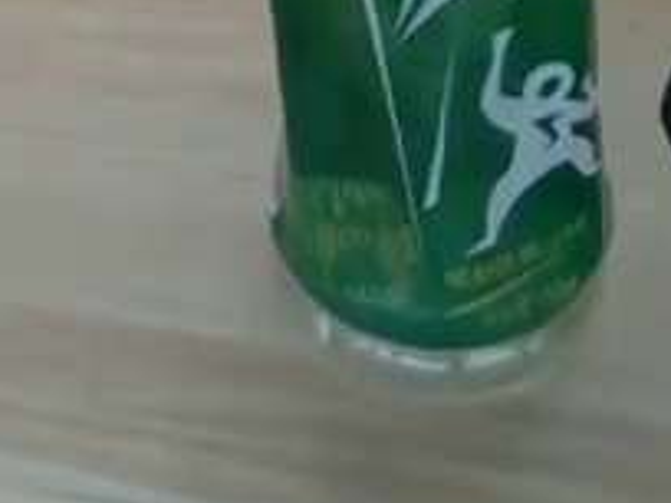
**Question:** What's the additional depth of pixel x=337, y=327 compared with pixel x=432, y=90?
Options: 7.4 centimetres | 16.1 centimetres | 10.9 centimetres
**Answer:** 7.4 centimetres

**Question:** Find the depth of pixel x=560, y=218.
Options: 41.4 centimetres | 29.5 centimetres | 15.1 centimetres | 21.1 centimetres
**Answer:** 21.1 centimetres

**Question:** What is the direct line distance between pixel x=264, y=406 and pixel x=337, y=327?
Options: 4.2 centimetres | 2.6 centimetres
**Answer:** 2.6 centimetres

**Question:** Tell me how far into the scene pixel x=264, y=406 sits, measured from the camera.
Options: 23.9 centimetres | 15.7 centimetres | 36.2 centimetres
**Answer:** 23.9 centimetres

**Question:** i need the depth for pixel x=268, y=27
Options: 16.8 centimetres | 32.3 centimetres | 8.8 centimetres
**Answer:** 32.3 centimetres

**Question:** I'm trying to tell which is farther from the camera, pixel x=24, y=70 or pixel x=149, y=373.
Options: pixel x=149, y=373 | pixel x=24, y=70
**Answer:** pixel x=24, y=70

